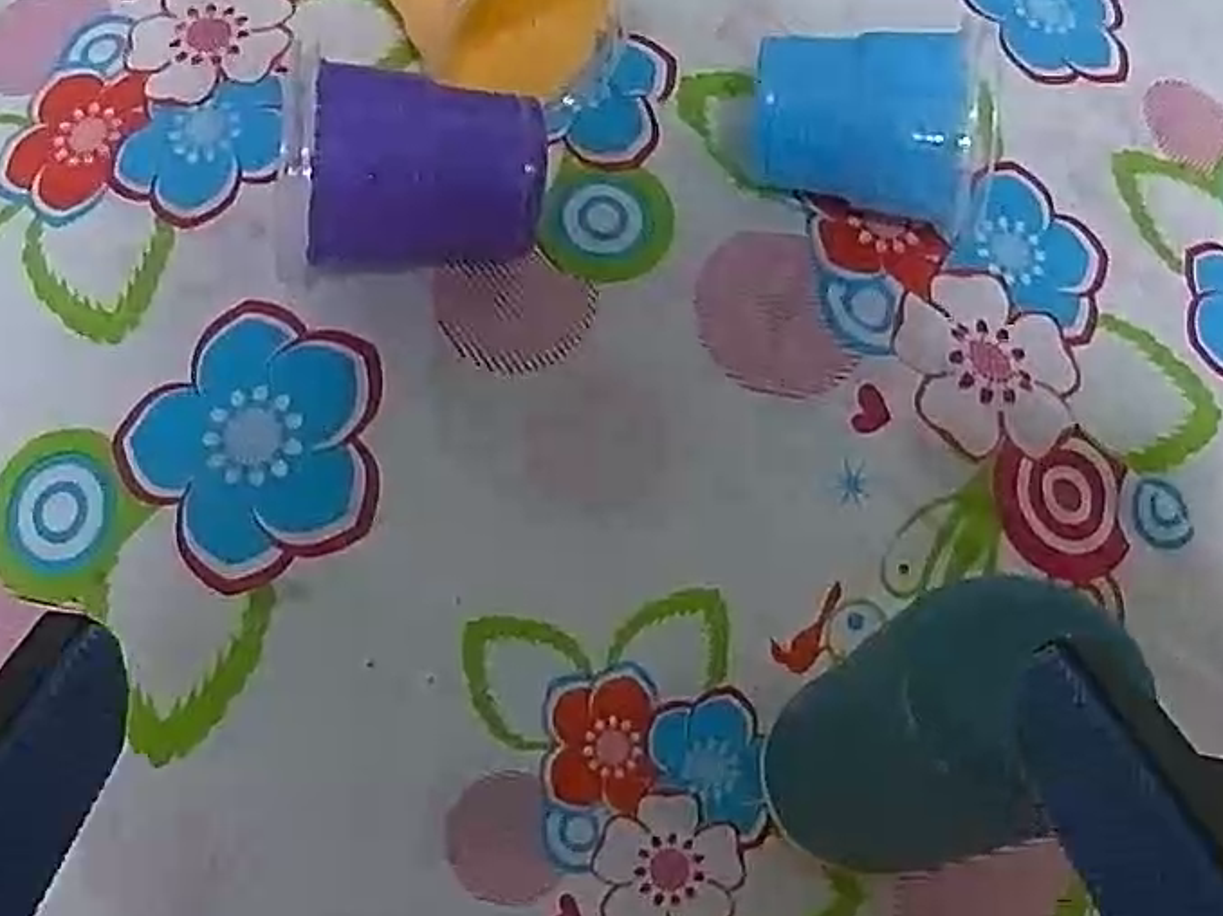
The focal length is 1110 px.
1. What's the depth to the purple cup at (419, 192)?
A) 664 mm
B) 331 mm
B) 331 mm
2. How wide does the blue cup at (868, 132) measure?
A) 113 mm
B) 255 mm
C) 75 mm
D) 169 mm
C) 75 mm
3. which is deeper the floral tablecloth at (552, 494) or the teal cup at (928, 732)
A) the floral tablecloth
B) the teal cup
A) the floral tablecloth
